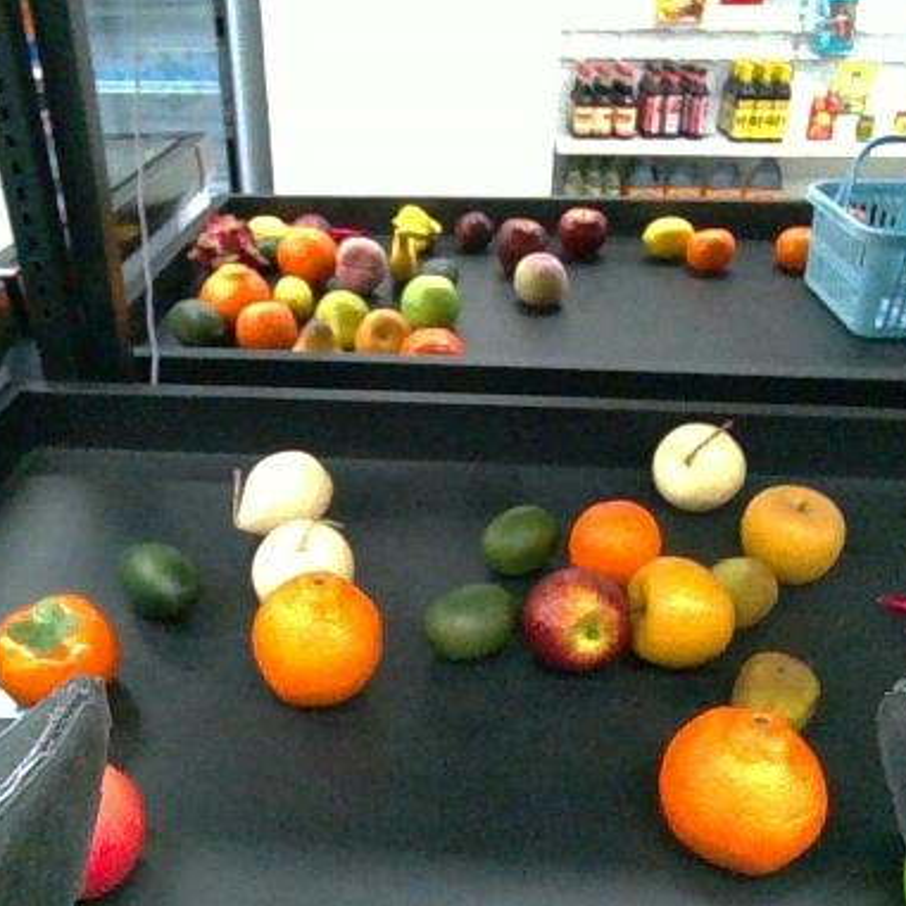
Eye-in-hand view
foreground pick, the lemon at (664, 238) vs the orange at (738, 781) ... The orange
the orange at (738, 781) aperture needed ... 9.6 centimetres
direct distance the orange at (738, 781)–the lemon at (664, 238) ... 122.9 centimetres
